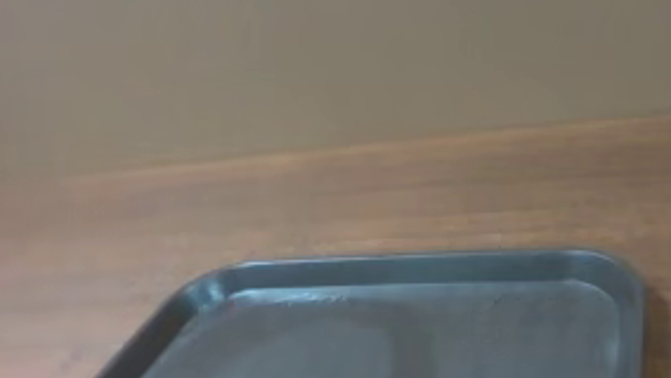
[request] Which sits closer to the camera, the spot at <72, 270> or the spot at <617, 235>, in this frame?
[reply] The spot at <617, 235>
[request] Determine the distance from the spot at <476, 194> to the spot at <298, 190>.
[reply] 16.2 cm
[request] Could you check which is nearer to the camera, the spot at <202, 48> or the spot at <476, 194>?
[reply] The spot at <476, 194>
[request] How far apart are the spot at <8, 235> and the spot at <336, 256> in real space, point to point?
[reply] 39.3 cm
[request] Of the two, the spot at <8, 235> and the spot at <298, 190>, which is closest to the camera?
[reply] The spot at <298, 190>
